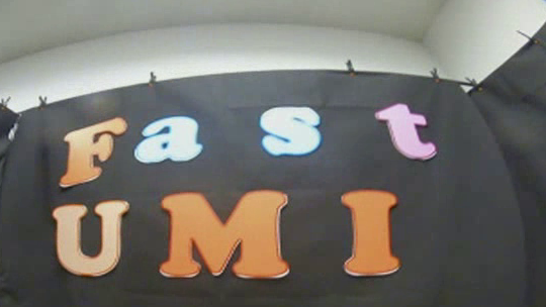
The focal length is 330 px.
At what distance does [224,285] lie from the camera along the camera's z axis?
0.741 m

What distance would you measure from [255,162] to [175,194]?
23.7cm

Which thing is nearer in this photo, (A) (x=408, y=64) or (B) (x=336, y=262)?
(B) (x=336, y=262)

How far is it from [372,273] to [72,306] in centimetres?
84.3

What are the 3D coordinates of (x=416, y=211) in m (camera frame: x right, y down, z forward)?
(0.396, 0.156, 0.841)

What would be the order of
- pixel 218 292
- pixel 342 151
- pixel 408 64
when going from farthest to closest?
pixel 408 64 > pixel 342 151 > pixel 218 292

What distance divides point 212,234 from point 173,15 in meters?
2.152

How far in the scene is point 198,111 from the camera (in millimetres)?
995

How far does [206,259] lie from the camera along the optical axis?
768 millimetres

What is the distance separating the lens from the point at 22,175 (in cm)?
90.6

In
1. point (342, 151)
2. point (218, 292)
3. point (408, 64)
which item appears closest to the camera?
point (218, 292)

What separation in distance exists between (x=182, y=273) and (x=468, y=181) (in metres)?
0.887

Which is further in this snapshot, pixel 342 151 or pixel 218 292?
pixel 342 151

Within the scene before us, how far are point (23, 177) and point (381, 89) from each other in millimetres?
1239

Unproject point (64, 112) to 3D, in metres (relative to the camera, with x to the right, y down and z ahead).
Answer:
(-0.732, -0.225, 1.036)

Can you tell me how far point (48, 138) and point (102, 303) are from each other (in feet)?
2.279

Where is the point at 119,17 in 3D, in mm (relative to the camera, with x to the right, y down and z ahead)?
(-1045, -1277, 2128)

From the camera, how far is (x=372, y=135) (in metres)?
0.947

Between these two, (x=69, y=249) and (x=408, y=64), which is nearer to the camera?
(x=69, y=249)

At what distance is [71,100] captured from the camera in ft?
3.500

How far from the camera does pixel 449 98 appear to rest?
106.6 centimetres

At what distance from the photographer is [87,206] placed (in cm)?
85.3

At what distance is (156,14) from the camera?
2206 millimetres
